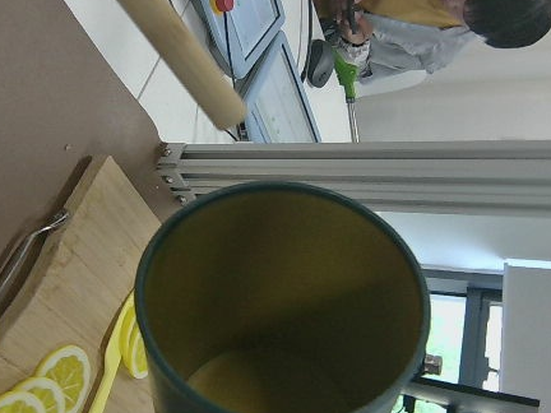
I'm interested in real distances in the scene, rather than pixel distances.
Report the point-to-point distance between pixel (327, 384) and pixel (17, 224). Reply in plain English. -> Measured in 3D, the distance from pixel (327, 384) to pixel (17, 224) is 288 millimeters.
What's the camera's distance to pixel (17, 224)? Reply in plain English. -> The distance from the camera to pixel (17, 224) is 417 millimeters.
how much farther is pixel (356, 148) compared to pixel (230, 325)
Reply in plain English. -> The depth of pixel (356, 148) minus the depth of pixel (230, 325) comes out to 275 millimeters.
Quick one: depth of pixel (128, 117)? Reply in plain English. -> The camera's distance to pixel (128, 117) comes out to 521 millimeters.
